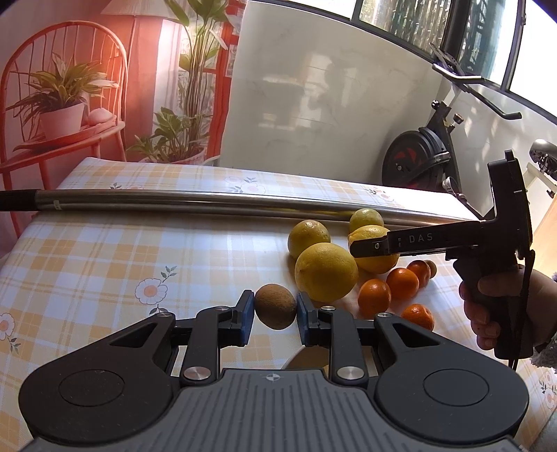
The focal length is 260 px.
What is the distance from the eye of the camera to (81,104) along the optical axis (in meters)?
0.507

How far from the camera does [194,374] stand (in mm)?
60

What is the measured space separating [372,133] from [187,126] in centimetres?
109.7

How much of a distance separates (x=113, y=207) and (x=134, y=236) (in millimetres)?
58

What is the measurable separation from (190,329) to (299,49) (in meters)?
1.387

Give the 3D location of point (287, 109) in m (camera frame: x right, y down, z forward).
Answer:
(0.069, -0.671, 1.271)

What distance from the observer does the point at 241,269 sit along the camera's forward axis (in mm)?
263

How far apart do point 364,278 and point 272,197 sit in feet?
0.498

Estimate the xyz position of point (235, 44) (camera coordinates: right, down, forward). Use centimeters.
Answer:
(-15.8, -78.6, 85.0)

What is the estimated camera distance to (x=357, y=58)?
1122mm

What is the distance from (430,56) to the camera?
115.6 cm

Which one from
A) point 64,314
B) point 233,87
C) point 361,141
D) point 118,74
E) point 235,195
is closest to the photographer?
point 64,314

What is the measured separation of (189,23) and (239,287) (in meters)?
0.897

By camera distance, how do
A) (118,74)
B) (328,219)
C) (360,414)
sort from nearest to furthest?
1. (360,414)
2. (328,219)
3. (118,74)

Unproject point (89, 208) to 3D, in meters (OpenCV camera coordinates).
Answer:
(-0.235, -0.034, 0.271)

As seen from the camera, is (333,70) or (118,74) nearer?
(118,74)

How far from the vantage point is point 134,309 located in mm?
197

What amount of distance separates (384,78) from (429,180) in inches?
26.08

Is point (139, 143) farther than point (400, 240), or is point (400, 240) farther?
point (139, 143)

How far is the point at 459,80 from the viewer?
26.80 inches

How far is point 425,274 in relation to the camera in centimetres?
27.4

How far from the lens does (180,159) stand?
0.965 m

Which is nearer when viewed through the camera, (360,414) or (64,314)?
(360,414)
